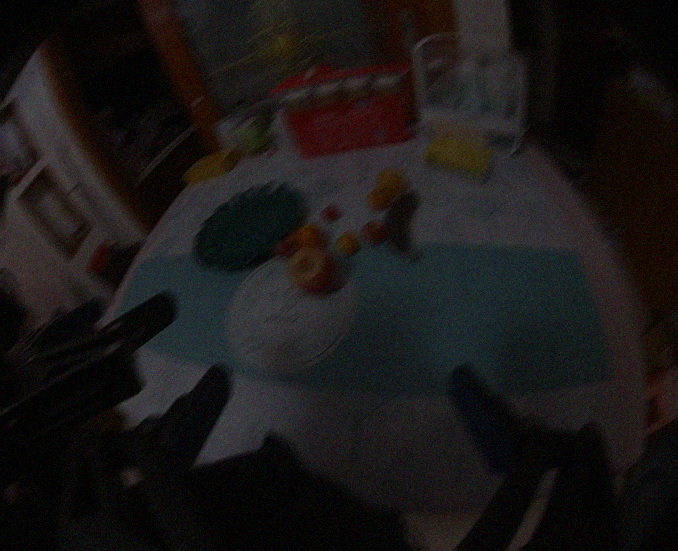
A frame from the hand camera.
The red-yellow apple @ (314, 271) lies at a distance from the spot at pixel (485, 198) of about 357 millimeters.
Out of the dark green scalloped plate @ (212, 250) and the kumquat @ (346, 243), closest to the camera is the kumquat.
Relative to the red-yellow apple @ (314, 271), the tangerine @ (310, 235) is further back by 56 millimeters.
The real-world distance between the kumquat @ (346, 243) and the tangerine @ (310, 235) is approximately 58 millimeters.
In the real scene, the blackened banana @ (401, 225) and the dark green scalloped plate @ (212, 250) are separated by 364 millimeters, point to point.
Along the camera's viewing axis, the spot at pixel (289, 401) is 299 millimeters out.
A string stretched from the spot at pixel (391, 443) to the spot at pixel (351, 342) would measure 136 millimeters.
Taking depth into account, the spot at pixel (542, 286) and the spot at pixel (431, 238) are 196 millimeters apart.
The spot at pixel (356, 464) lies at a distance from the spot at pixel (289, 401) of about 113 millimeters.
